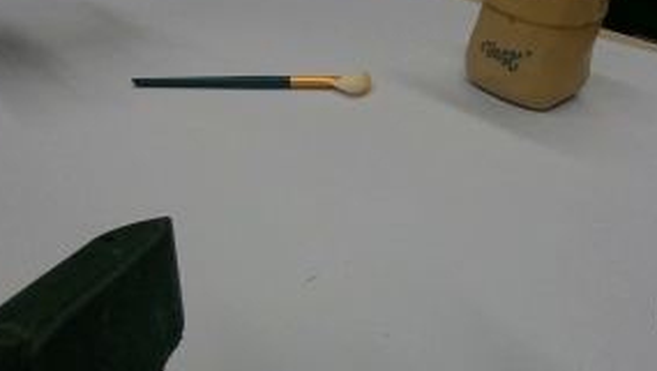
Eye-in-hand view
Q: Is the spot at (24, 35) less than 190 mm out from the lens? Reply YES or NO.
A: NO
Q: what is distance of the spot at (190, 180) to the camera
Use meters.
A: About 0.272 m
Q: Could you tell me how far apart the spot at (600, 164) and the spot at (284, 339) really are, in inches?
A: About 8.1 in
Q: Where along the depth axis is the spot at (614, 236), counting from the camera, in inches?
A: About 8.9 in
